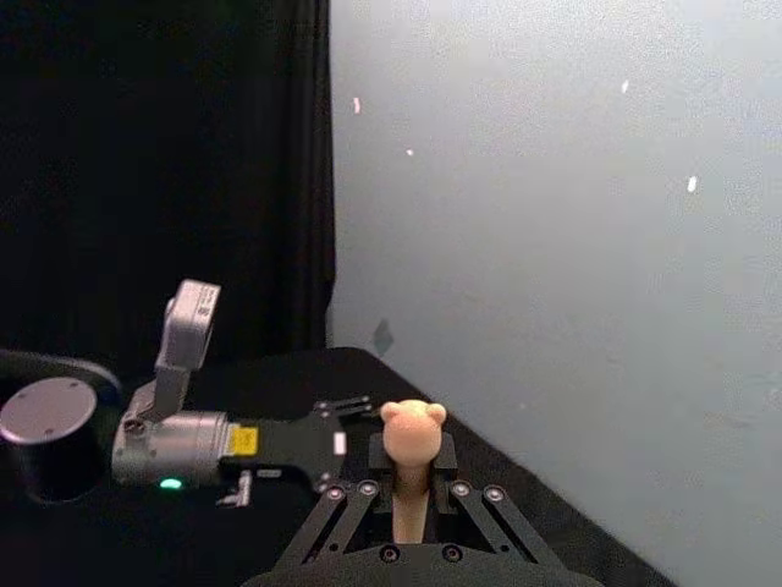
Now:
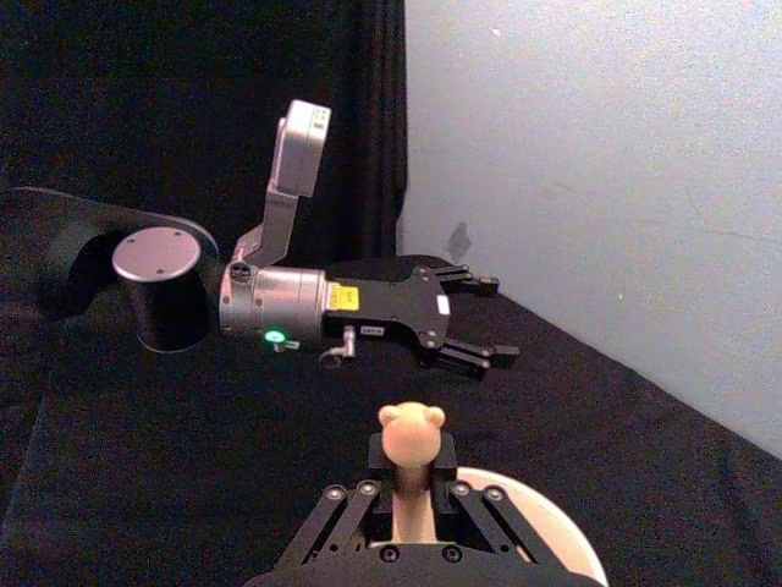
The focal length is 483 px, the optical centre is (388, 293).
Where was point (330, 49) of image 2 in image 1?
[260, 153]
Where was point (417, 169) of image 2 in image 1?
[344, 264]
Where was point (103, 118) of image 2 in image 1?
[23, 216]
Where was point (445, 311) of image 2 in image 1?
[340, 450]
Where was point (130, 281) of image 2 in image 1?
[16, 444]
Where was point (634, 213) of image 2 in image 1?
[530, 330]
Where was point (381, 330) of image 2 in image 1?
[278, 473]
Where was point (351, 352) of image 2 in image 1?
[245, 500]
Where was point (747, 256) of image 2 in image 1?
[621, 380]
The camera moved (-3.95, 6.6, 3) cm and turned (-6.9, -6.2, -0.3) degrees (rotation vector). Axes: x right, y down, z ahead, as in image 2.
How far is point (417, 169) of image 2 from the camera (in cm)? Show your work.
Same point in image 1: (344, 264)
Lens distortion: small
Corrected for the turn = (344, 264) rotated by (6.9, 6.2, 0.3) degrees = (396, 205)
Disparity in y = 205 - 169 = 36 px
Pixels from centre = 205 - 293 = -88 px
Depth = (focal length * move down - pixels from centre * move ahead) / disparity = (483 * 6.6 - (-88) * 3) / 36 = (3187.8 - (-264)) / 36 = 3451.8 / 36 = 95.9 cm
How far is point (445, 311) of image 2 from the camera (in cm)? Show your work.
Same point in image 1: (340, 450)
Lens distortion: small
Corrected for the turn = (340, 450) rotated by (6.9, 6.2, 0.3) degrees = (393, 387)
Disparity in y = 387 - 311 = 76 px
Pixels from centre = 387 - 293 = 94 px
Depth = (focal length * move down - pixels from centre * move ahead) / disparity = (483 * 6.6 - 94 * 3) / 76 = (3187.8 - 282) / 76 = 2905.8 / 76 = 38.2 cm
